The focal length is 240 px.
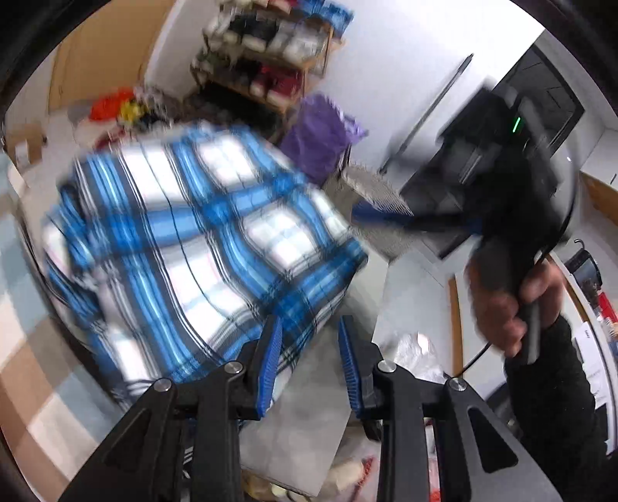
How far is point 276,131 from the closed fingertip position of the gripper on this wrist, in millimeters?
979

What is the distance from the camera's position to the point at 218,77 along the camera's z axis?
76.9cm

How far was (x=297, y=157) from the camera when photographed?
869mm

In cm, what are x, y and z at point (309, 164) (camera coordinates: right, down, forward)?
(0.5, -39.9, 86.6)

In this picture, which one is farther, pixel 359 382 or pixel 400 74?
pixel 400 74

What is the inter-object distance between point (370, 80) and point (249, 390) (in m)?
1.165

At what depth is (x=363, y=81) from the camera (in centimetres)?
80.1

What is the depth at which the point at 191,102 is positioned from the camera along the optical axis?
0.852 m

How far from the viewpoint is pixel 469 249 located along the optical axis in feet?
4.733

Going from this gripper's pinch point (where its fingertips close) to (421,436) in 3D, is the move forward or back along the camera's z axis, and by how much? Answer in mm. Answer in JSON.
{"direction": "back", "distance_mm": 87}

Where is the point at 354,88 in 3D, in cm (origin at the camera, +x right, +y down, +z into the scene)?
(20.8, -80.0, 83.4)

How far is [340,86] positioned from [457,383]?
116.9 centimetres

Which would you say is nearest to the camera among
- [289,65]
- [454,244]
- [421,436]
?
[421,436]

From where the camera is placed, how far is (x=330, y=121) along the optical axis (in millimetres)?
771

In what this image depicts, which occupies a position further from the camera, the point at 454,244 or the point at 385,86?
the point at 454,244

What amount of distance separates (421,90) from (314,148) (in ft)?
1.875

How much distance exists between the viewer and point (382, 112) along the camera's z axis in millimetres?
853

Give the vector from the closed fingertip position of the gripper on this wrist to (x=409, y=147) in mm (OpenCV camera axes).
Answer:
(452, -569, 767)

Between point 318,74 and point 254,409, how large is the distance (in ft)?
3.913

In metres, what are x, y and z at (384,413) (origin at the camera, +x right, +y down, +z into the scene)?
(0.023, 0.045, 0.060)

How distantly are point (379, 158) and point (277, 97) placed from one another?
53.2cm

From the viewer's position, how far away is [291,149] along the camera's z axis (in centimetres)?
86.1

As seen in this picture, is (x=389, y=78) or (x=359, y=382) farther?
(x=389, y=78)

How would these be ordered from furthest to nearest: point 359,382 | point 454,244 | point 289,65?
point 454,244 > point 289,65 > point 359,382

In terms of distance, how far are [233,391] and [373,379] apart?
0.153 ft

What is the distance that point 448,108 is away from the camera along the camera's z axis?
0.724m

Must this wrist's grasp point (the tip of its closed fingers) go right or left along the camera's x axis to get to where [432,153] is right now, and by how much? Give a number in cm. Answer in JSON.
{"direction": "right", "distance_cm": 55.2}
